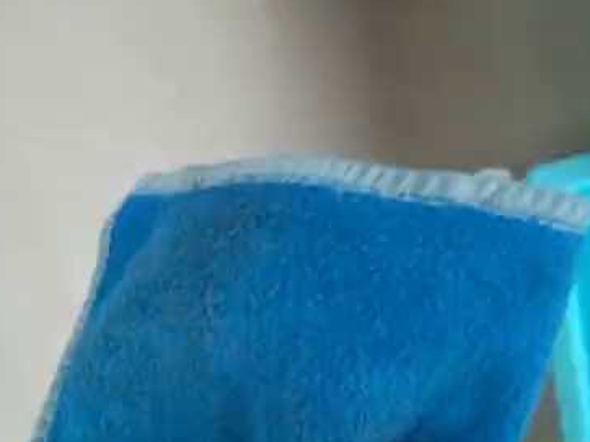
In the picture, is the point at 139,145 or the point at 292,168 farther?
the point at 139,145

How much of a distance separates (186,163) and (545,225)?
30.6cm

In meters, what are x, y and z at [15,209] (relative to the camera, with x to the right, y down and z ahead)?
(-0.178, -0.006, 0.422)

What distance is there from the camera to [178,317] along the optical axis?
0.129 meters

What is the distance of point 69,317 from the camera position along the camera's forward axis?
43.5 cm

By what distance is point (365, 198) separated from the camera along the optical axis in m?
0.132

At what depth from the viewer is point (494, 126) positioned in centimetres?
38.0

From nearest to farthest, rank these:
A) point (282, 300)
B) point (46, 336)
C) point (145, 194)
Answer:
point (282, 300) → point (145, 194) → point (46, 336)

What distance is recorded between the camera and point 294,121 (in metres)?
0.392

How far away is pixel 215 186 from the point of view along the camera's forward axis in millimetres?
143

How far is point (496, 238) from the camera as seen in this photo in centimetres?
12.4

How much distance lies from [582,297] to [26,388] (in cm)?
38.3

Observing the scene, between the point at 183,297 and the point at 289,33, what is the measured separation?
0.281m

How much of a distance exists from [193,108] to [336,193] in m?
0.279

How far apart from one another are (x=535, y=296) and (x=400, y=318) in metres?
0.027

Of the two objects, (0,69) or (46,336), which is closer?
(0,69)

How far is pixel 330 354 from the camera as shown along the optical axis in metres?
0.117

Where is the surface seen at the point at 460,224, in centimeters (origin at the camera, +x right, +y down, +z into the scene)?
(3.3, 0.1, 12.6)

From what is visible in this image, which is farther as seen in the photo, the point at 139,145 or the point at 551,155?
the point at 139,145

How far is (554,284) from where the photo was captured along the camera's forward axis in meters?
0.120

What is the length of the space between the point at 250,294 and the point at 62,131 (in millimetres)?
319

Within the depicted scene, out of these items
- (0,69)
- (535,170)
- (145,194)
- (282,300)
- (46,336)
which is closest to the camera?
(282,300)

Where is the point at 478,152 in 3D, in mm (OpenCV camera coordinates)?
(112, -41, 385)
